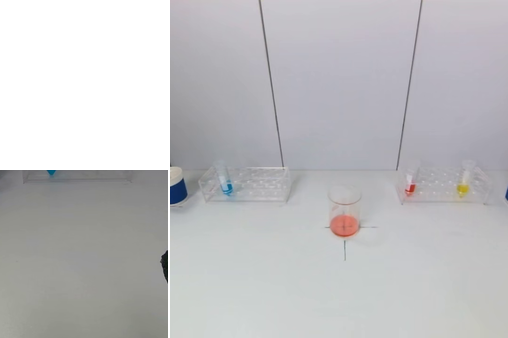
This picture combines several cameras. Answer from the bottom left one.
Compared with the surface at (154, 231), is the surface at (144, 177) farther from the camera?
Yes.
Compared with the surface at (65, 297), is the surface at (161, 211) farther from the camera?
Yes.
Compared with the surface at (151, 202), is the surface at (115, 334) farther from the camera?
No.
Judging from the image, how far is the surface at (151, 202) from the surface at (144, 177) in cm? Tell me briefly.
The surface at (151, 202) and the surface at (144, 177) are 12.8 centimeters apart.
